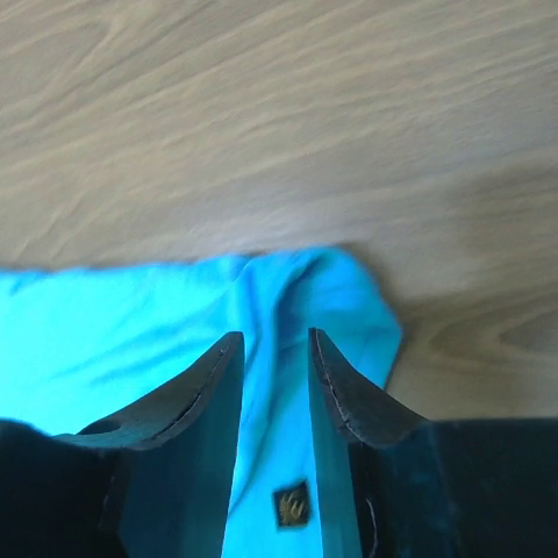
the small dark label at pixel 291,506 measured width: 1.5cm
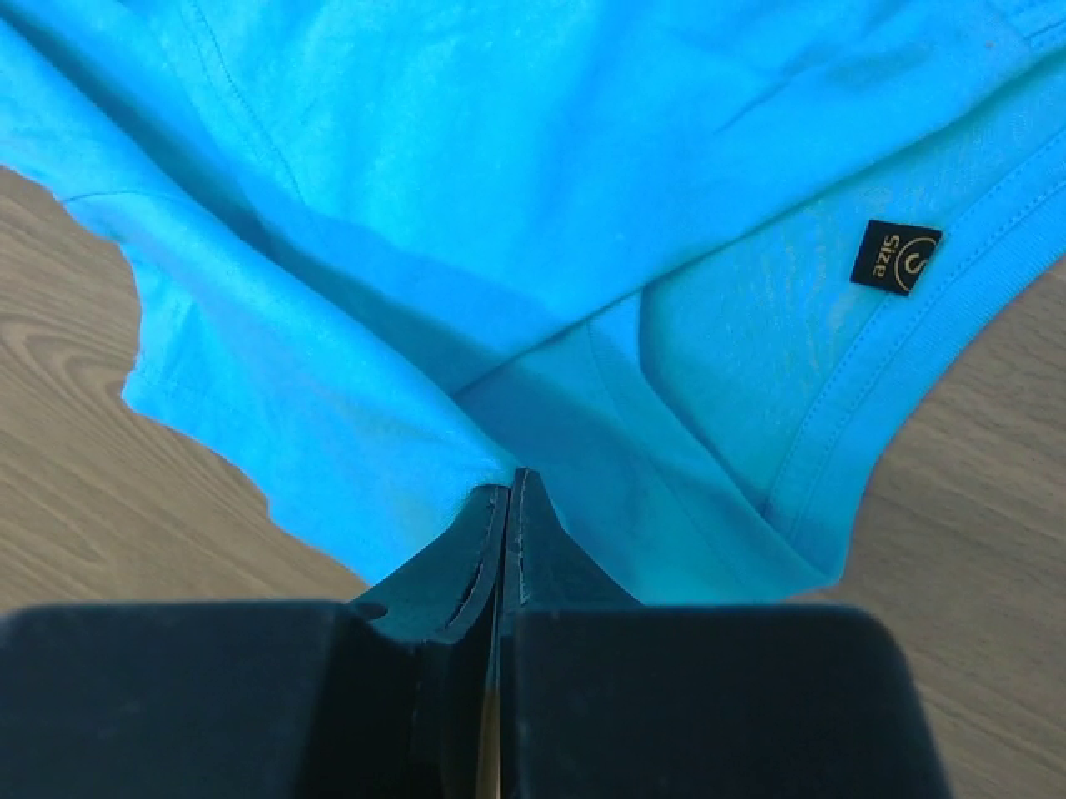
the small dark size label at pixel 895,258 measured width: 1.5cm
